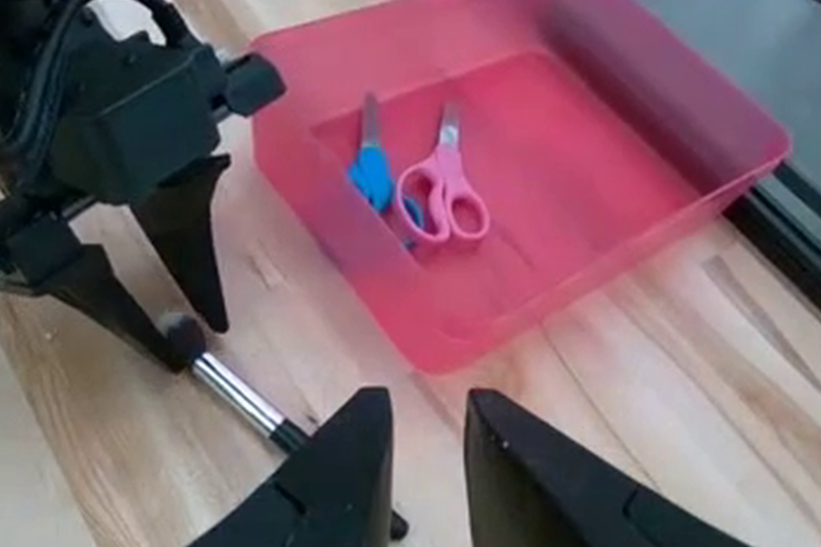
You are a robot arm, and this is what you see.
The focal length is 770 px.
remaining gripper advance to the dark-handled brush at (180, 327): 21.5 cm
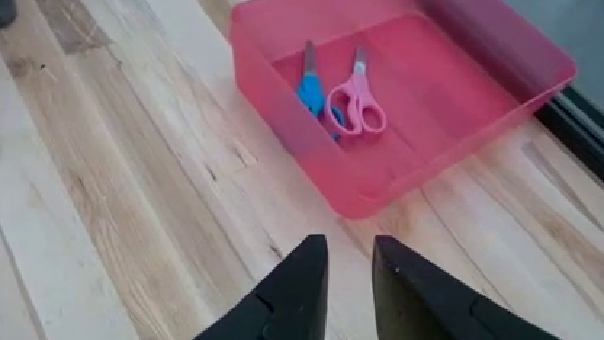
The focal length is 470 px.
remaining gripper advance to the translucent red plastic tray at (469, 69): 39.3 cm
